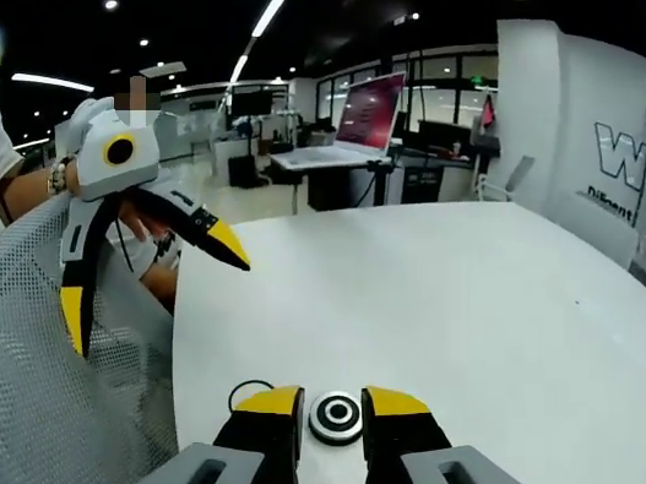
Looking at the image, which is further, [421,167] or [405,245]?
[421,167]

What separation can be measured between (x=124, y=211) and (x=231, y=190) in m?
2.935

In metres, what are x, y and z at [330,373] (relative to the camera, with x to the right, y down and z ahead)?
(0.006, 0.116, 0.209)

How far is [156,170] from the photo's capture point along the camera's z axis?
189 millimetres

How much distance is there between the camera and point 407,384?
196mm

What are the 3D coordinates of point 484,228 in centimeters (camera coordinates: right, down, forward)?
(40.0, -4.0, 55.5)

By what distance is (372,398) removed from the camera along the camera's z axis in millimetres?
87

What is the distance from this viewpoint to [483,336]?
0.243 m

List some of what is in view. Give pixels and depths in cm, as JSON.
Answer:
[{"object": "laptop", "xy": [368, 108], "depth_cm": 63.3}]

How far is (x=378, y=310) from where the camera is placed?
0.289 metres

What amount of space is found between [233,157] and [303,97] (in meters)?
2.175

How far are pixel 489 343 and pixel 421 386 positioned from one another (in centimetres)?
10.9

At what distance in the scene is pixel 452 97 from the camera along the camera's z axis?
2.437 metres

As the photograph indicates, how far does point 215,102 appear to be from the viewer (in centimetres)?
376.3

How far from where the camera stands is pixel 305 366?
0.214m

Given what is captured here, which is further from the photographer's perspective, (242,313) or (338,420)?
(242,313)

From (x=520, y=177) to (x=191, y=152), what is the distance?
174.26 inches

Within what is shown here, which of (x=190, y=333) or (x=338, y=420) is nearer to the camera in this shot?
(x=338, y=420)
